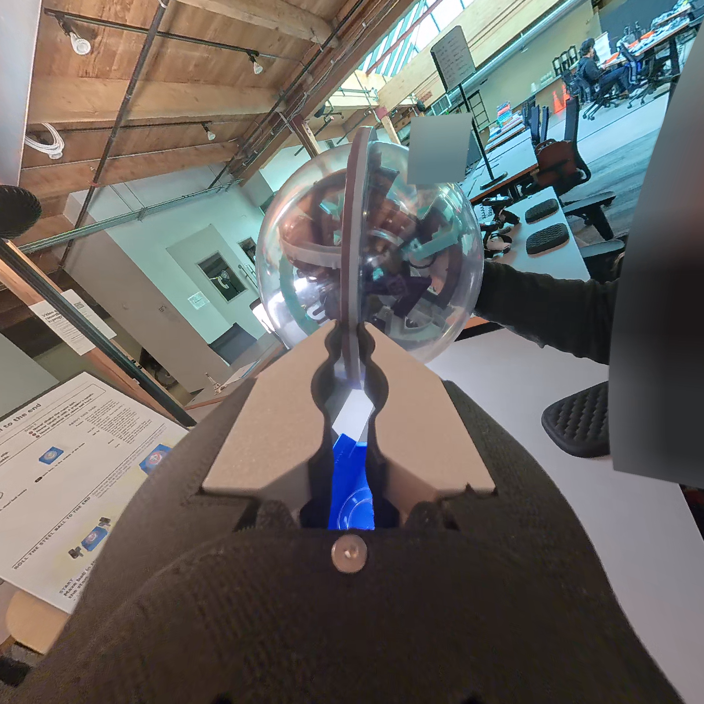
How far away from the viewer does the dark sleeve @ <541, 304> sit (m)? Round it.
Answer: Roughly 0.36 m.
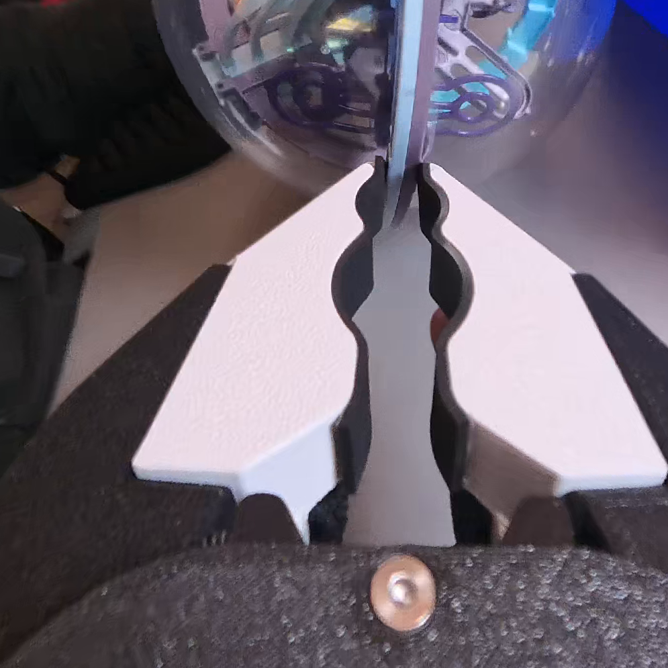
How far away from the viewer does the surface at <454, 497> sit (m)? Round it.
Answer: Roughly 0.19 m.
